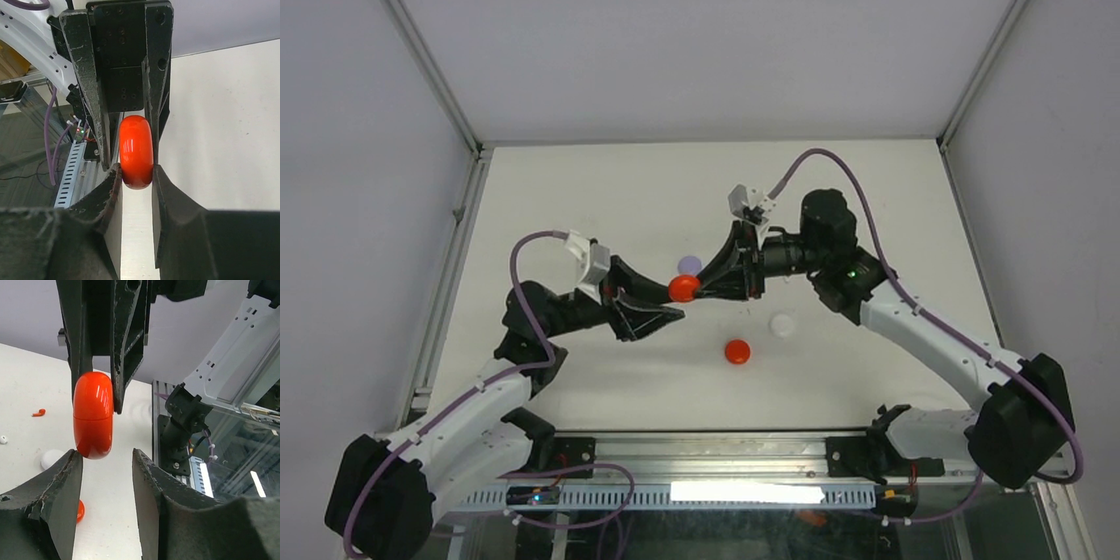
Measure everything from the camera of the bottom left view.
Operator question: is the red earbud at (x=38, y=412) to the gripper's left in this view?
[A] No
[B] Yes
B
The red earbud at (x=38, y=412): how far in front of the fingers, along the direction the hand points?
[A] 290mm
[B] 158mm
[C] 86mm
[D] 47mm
A
